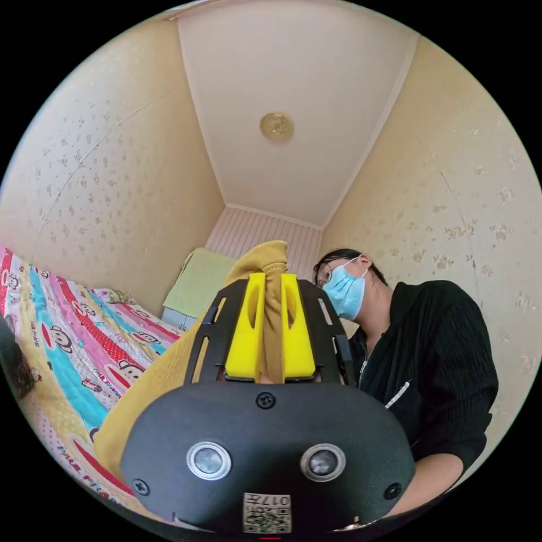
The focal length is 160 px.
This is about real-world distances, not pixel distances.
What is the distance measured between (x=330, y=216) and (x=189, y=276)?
9.992ft

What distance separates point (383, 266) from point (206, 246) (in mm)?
3194

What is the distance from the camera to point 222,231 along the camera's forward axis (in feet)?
11.056

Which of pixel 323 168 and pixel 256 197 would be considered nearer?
pixel 323 168

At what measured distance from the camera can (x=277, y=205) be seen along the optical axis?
10.770 ft

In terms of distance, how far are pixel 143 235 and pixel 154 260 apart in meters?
0.453

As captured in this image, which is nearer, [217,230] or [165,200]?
[165,200]

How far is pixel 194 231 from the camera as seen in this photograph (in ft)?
8.951

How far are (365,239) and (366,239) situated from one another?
1.45 inches

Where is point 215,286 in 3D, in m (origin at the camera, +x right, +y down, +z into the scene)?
(-0.978, 0.169, 2.619)

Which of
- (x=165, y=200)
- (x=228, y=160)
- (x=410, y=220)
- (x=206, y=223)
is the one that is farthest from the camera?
(x=206, y=223)

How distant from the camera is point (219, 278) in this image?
8.834 ft

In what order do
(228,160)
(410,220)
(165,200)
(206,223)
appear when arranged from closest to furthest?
(410,220), (165,200), (228,160), (206,223)

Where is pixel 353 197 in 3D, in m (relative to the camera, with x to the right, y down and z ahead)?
(1.208, -1.174, 2.047)

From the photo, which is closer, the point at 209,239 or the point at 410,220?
the point at 410,220

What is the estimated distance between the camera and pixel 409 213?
823 millimetres

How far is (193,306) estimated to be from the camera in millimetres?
2426

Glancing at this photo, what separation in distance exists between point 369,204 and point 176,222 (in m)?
2.683

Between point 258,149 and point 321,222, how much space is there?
2055 mm

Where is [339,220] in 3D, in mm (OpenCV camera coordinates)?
(1161, -975, 2548)

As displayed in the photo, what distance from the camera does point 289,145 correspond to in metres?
1.886

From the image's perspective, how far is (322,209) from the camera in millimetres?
3018

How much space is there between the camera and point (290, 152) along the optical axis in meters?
2.004
